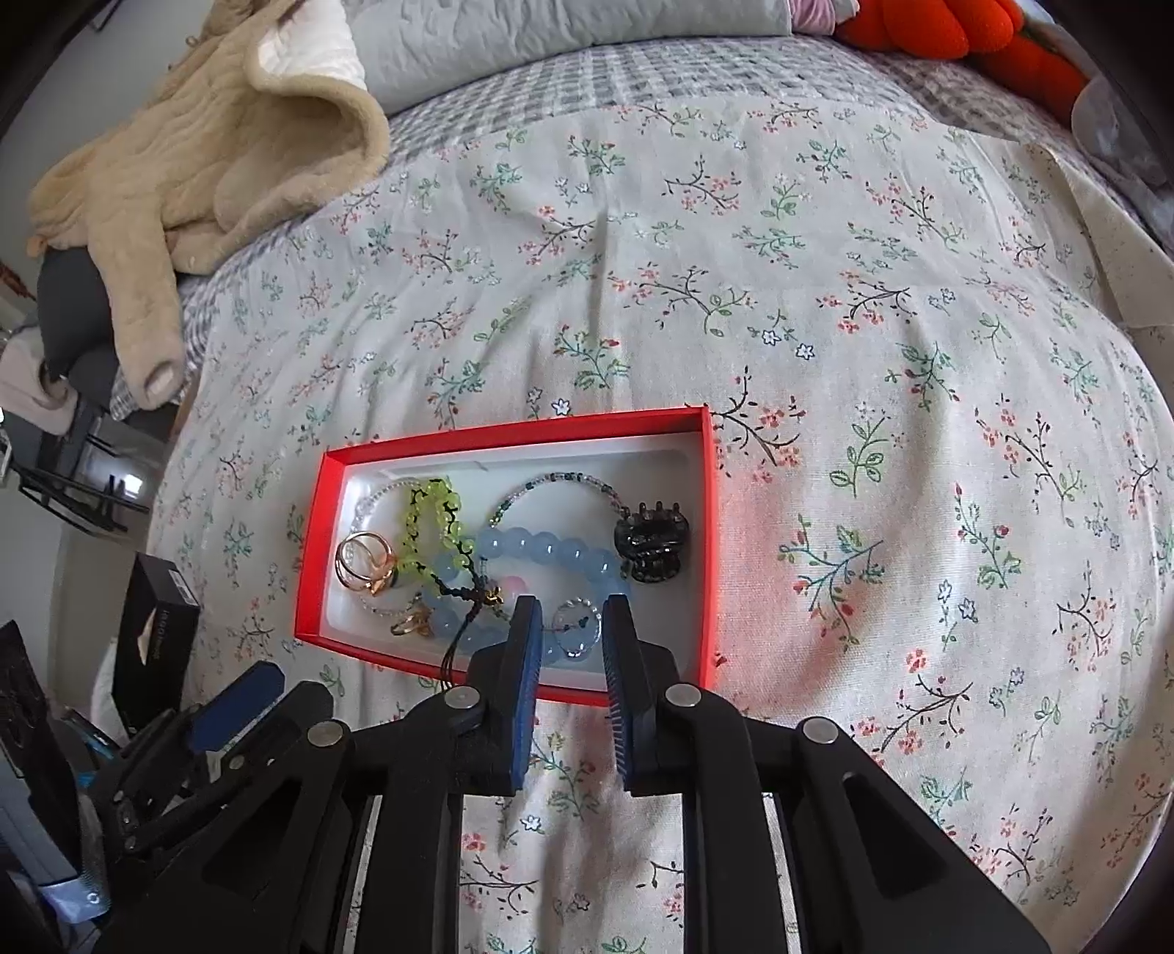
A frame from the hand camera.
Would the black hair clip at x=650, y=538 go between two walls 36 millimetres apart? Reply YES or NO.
YES
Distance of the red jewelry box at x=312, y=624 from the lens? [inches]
Around 7.2 inches
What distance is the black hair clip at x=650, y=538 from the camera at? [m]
Around 0.140 metres
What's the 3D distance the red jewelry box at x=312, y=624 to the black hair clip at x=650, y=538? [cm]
Around 16.3 centimetres
